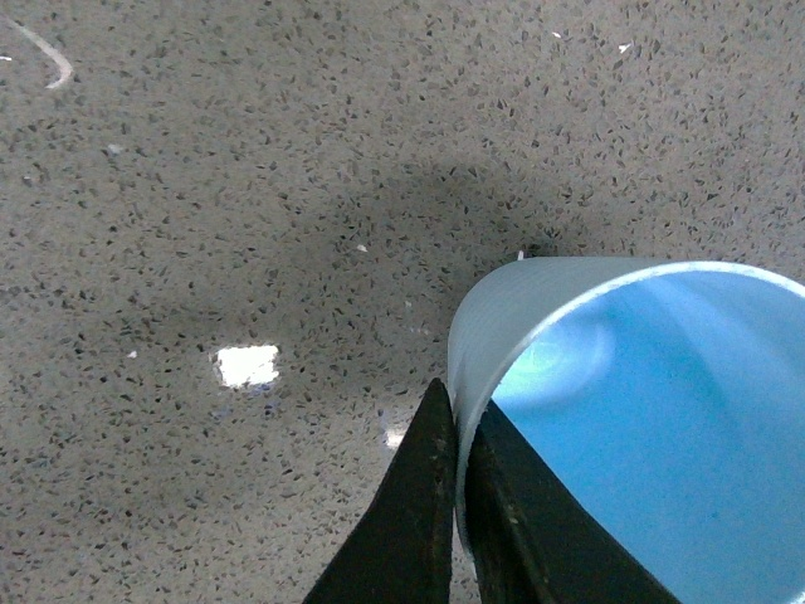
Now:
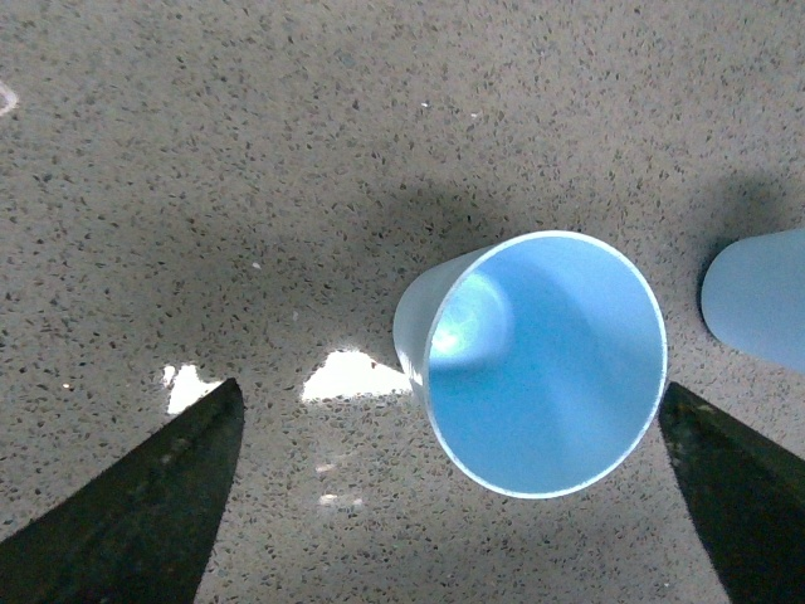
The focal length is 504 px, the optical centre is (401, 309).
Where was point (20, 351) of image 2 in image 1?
[100, 359]
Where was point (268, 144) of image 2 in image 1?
[374, 96]
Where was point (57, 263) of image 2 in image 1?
[134, 254]
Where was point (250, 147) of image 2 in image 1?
[353, 102]
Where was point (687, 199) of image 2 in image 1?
out of view
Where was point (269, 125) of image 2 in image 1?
[375, 72]
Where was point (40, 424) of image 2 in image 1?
[127, 441]
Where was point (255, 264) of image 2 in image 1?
[362, 247]
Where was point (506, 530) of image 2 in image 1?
hidden
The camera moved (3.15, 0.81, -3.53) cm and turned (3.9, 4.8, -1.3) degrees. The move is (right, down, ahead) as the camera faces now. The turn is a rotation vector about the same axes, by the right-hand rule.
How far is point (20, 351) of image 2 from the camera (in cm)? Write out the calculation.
Match in image 1: (100, 359)
Lens distortion: small
With the camera's turn undone = (100, 359) rotated by (-3.9, -4.8, 1.3) degrees = (35, 390)
Parallax in y = 390 − 351 = 39 px
Pixels from centre = 390 − 309 = 81 px
Depth = (focal length × move down − pixels from centre × move ahead) ÷ parallax = (504 × 0.81 − 81 × (-3.53)) ÷ 39 = (408.24 − (-285.93)) ÷ 39 = 694.17 ÷ 39 = 17.8 cm
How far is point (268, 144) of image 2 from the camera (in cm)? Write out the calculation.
Match in image 1: (374, 96)
Lens distortion: small
With the camera's turn undone = (374, 96) rotated by (-3.9, -4.8, 1.3) degrees = (337, 133)
Parallax in x = 337 − 268 = 69 px
Pixels from centre = 337 − 401 = -64 px
Depth = (focal length × move right − pixels from centre × move ahead) ÷ parallax = (504 × 3.15 − (-64) × (-3.53)) ÷ 69 = (1587.6 − 225.92) ÷ 69 = 1361.68 ÷ 69 = 19.7 cm
